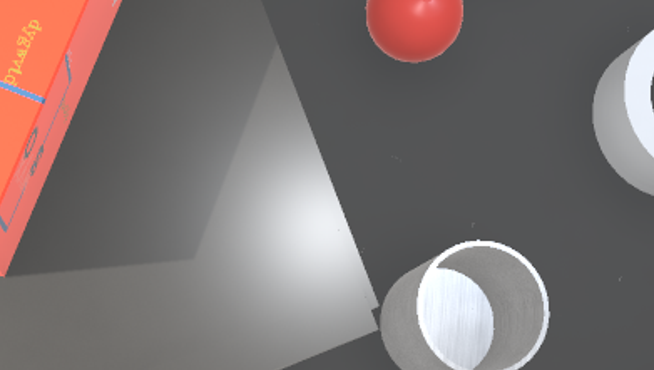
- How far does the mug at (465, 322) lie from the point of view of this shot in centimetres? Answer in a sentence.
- I'd estimate 67.7 cm.
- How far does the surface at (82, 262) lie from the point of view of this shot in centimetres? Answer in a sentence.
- I'd estimate 36.3 cm.
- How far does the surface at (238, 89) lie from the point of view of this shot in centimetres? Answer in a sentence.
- I'd estimate 38.7 cm.
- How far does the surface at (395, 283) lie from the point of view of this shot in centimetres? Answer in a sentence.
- I'd estimate 67.3 cm.
